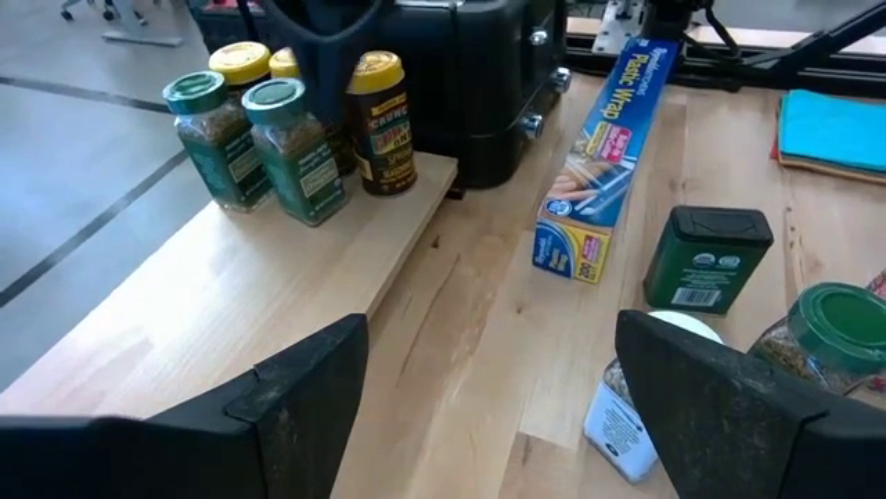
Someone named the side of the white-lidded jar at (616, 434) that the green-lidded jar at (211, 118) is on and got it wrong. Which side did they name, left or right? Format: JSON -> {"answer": "right"}
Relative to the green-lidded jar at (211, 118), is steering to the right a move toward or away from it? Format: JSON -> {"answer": "away from"}
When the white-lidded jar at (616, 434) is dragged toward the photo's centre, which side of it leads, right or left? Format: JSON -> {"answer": "left"}
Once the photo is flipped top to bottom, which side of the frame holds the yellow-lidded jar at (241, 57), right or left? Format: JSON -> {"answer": "left"}
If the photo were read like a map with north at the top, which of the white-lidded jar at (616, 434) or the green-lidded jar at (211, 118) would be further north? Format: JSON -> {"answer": "the green-lidded jar"}
